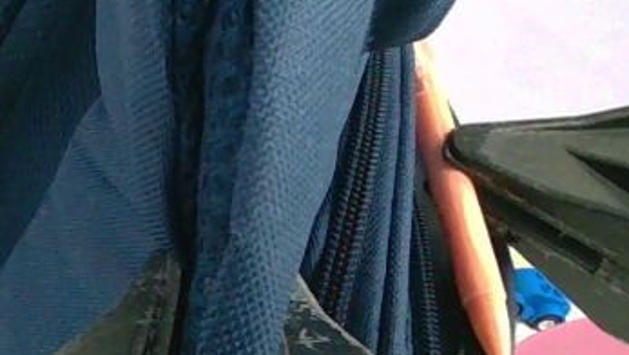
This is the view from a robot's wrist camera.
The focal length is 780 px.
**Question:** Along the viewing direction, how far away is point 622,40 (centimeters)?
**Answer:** 75.6 centimeters

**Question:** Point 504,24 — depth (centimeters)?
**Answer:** 78.5 centimeters

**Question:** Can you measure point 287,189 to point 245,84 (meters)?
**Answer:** 0.014 meters

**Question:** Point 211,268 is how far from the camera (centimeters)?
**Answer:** 9.3 centimeters

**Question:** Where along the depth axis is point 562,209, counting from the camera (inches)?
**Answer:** 8.5 inches

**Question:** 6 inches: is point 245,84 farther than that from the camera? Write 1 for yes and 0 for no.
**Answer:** 0

